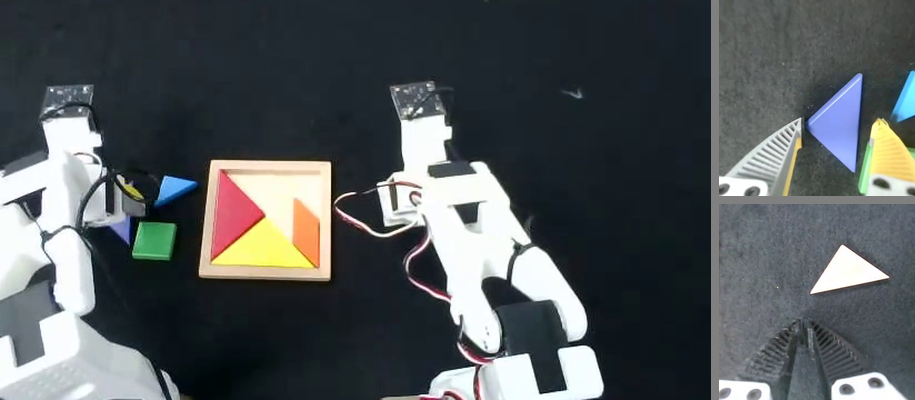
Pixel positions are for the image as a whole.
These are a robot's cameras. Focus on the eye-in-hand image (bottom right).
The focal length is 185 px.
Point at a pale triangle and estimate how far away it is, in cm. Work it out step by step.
Position in the image: (848, 272)
Edges: (841, 245), (849, 286)
Span in pixels = √((849 − 841)² + (286 − 245)²) = 42 px
Physical span ≈ 2.6 cm
Depth = focal length × physical span / span in pixels = 185 × 2.6 / 42 = 11.5 cm
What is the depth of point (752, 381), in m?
0.078
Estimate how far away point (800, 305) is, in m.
0.123
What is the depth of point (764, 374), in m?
0.081
